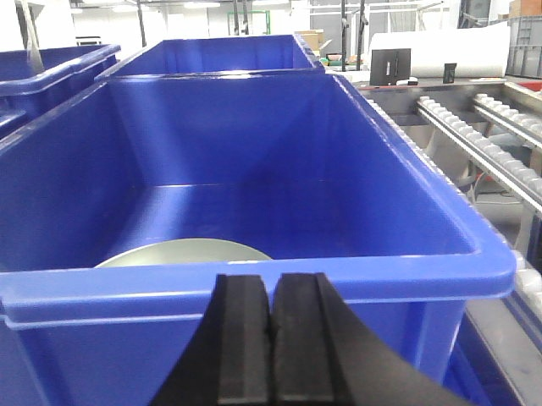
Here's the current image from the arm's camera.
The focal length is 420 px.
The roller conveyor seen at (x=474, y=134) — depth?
roughly 898 mm
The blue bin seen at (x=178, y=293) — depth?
roughly 185 mm
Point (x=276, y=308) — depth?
roughly 94 mm
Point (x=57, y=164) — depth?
roughly 436 mm
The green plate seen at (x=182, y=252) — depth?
roughly 448 mm
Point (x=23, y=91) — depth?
roughly 491 mm
